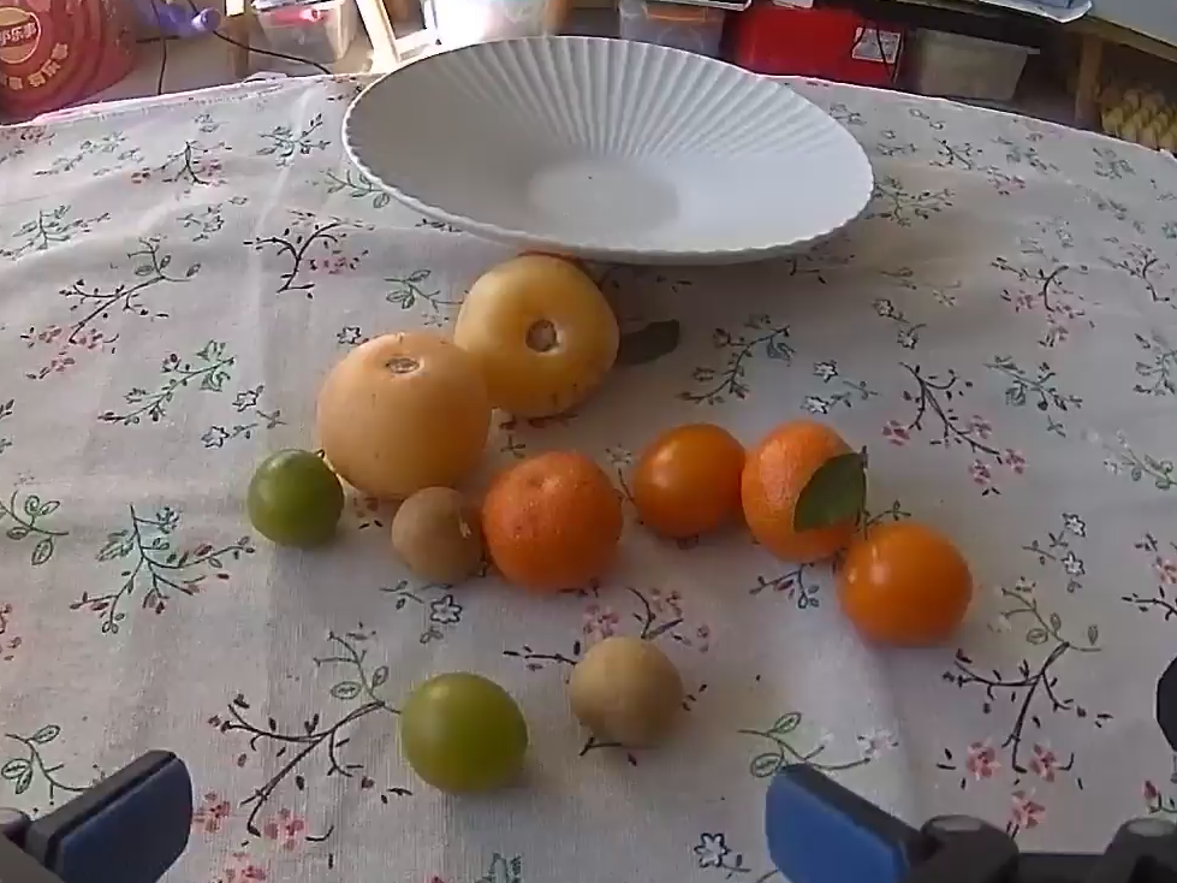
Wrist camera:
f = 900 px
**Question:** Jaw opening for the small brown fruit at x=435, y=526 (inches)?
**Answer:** 1.0 inches

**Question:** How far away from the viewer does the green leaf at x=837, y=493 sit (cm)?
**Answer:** 22.3 centimetres

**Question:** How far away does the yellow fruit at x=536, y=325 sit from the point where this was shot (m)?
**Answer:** 0.268 metres

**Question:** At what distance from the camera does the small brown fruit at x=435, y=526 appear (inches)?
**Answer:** 9.4 inches

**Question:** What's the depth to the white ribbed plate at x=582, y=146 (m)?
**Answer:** 0.374 metres

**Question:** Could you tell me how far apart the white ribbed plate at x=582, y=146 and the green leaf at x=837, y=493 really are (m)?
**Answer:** 0.232 metres

